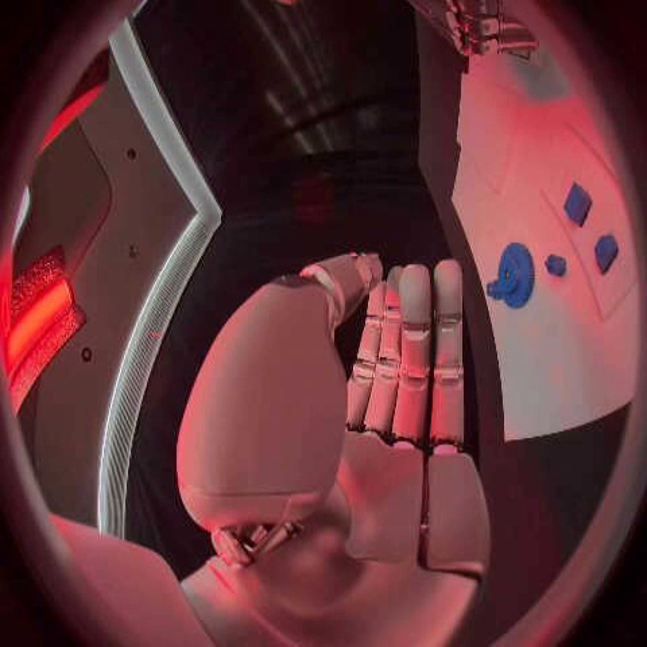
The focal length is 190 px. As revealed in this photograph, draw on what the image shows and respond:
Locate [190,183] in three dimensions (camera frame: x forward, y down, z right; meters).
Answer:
(1.061, -0.891, -1.078)

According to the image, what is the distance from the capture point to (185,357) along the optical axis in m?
0.92

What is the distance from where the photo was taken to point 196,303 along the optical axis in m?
1.05

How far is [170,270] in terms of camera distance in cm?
102.7

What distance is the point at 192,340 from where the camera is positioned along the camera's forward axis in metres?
0.95

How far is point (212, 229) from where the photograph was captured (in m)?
1.29

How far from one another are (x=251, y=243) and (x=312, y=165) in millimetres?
554

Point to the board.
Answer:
(539, 270)

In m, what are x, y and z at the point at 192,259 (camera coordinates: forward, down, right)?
(1.164, -0.400, -1.037)

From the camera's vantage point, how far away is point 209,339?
2.981 ft

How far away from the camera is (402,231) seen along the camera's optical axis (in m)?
0.80

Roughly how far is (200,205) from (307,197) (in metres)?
0.91

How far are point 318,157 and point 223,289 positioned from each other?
34.21 inches

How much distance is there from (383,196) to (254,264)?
0.81 metres

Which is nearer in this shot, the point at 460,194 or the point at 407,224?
the point at 460,194

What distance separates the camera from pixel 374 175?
94.6 cm

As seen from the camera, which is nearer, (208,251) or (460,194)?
(460,194)

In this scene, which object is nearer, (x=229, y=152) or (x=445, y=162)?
(x=445, y=162)
